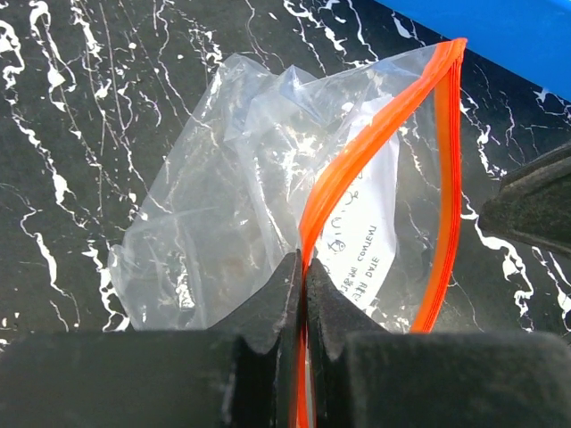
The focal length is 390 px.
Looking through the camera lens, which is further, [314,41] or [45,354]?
[314,41]

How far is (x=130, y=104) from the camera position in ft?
1.24

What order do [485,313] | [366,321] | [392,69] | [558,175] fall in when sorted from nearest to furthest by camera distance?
[366,321] → [558,175] → [485,313] → [392,69]

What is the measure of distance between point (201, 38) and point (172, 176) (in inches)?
5.60

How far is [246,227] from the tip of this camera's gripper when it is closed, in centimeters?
21.5

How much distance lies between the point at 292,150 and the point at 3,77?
288 mm

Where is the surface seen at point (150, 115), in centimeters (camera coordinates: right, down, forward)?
(-12.9, -9.4, 37.7)

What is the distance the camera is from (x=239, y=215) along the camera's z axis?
1.185 feet

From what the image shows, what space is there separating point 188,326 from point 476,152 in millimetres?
318

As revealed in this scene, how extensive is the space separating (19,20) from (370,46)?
0.35m

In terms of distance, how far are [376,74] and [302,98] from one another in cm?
7.7

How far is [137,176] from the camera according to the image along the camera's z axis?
36.8 cm

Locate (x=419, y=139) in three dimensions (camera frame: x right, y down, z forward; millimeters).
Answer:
(131, -73, 370)

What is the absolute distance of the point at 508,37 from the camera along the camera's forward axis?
0.33 metres

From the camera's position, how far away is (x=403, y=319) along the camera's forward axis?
34.4 centimetres

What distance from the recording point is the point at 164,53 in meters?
0.39

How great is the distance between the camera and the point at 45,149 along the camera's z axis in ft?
1.23

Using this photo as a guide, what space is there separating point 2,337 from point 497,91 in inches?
20.37

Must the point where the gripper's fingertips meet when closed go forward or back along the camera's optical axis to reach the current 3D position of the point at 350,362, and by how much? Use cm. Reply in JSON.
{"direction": "back", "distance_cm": 10.9}

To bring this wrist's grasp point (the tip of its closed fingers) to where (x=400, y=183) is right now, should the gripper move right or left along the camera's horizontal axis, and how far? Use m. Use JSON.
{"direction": "right", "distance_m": 0.103}

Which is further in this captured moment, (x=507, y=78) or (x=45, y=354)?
(x=507, y=78)

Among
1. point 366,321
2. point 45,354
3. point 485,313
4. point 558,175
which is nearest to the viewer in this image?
point 45,354

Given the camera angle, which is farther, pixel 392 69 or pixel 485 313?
pixel 392 69

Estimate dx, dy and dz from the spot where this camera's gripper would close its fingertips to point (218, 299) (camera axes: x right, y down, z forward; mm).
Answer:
(-67, 56, 201)

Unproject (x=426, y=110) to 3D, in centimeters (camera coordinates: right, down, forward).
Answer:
(14.1, -10.3, 37.5)

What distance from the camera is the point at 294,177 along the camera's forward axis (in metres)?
0.36

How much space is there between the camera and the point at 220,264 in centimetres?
35.4
